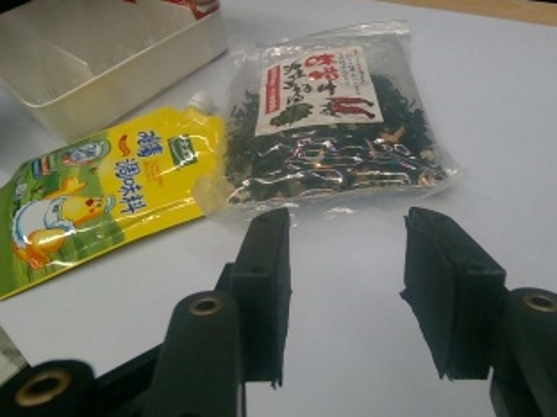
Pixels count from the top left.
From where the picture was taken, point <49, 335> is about twenty-seven centimetres away.
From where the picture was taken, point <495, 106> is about thirty-one centimetres away.
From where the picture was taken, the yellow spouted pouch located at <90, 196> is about thirty-two centimetres away.
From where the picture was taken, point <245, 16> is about fifty-two centimetres away.
